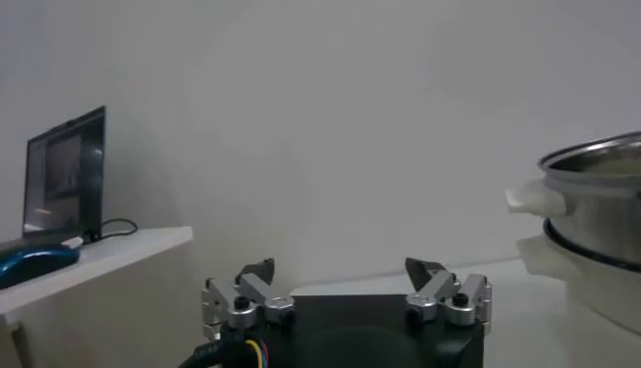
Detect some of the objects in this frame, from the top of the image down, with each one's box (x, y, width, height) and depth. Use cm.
black laptop: [0, 107, 106, 141]; 70.4 cm
metal steamer pot: [506, 132, 135, 139]; 25.7 cm
white pot: [506, 175, 135, 93]; 25.3 cm
blue computer mouse: [0, 245, 80, 44]; 34.9 cm

